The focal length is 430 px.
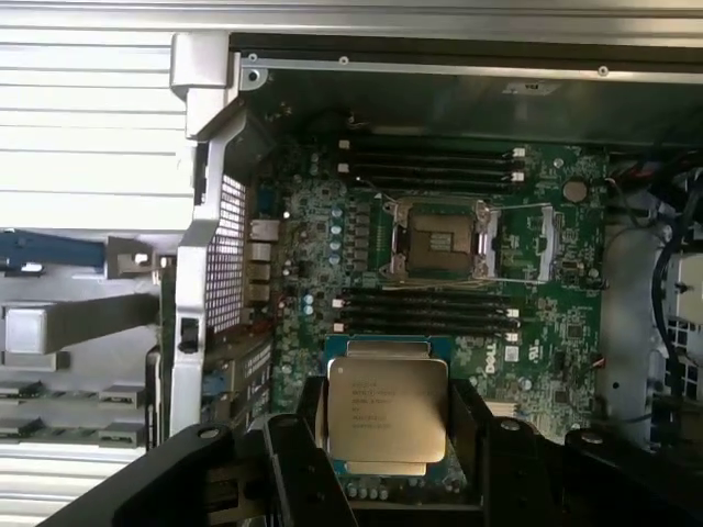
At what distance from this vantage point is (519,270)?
1.246ft

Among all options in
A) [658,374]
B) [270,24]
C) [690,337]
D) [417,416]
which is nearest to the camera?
[417,416]

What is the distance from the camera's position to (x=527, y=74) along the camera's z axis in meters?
0.23

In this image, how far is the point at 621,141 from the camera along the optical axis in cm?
36.1

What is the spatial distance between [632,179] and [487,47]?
237mm

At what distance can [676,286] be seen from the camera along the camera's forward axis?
30.1cm

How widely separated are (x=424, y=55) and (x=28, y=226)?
413 mm

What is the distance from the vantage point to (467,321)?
14.91 inches

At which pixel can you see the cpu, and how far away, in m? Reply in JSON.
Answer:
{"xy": [388, 412], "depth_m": 0.137}

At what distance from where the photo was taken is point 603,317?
39.0 cm

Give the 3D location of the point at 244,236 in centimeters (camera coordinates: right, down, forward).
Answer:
(-8.6, -2.6, 35.2)

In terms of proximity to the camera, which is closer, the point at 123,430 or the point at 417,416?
the point at 417,416

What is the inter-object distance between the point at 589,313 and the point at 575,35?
258mm

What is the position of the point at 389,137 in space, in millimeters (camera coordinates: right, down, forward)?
(34, -116, 383)

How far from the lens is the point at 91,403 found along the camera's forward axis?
1.289 feet

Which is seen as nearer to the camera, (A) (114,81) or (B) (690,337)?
(B) (690,337)

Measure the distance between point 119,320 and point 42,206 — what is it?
0.16 m

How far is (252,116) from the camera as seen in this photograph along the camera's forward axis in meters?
0.27
